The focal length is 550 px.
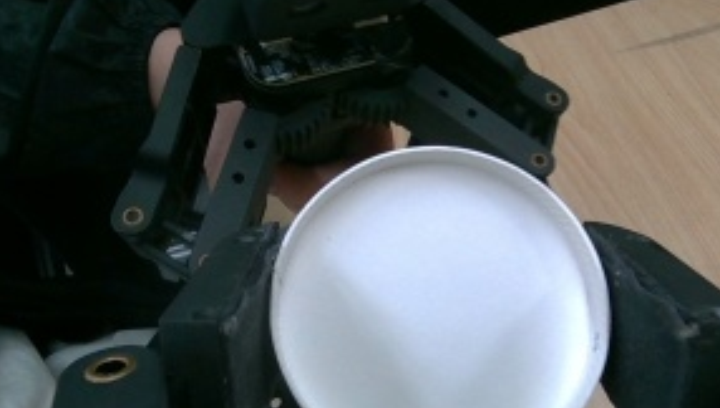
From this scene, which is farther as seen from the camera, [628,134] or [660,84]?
[660,84]

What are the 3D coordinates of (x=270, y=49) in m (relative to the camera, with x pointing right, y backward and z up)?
(-0.024, -0.154, 0.042)

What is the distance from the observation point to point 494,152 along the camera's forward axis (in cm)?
16.0

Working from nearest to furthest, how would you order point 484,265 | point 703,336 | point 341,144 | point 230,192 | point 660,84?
point 703,336
point 484,265
point 230,192
point 341,144
point 660,84

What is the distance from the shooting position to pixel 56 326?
33.0cm

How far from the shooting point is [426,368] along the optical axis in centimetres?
8.3

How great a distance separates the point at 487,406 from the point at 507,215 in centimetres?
3.1

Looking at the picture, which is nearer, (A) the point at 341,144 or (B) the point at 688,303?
(B) the point at 688,303

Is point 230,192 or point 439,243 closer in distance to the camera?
point 439,243

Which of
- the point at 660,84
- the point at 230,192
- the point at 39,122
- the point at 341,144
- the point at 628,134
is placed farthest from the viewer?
the point at 660,84

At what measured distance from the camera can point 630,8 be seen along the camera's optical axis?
0.449 m

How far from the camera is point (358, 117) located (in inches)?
6.54

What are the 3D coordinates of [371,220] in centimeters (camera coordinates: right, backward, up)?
(0.2, -9.1, -0.3)

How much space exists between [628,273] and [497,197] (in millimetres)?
23

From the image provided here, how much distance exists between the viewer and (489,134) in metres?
0.160

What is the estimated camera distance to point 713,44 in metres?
0.385

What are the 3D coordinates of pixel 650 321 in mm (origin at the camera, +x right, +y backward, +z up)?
(41, -74, -17)

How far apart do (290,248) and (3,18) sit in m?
0.255

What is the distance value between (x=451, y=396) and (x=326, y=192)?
1.50 inches

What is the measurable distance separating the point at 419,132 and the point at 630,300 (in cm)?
10.2

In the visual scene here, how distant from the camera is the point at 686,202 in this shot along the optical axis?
0.960 ft

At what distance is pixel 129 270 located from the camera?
354 millimetres
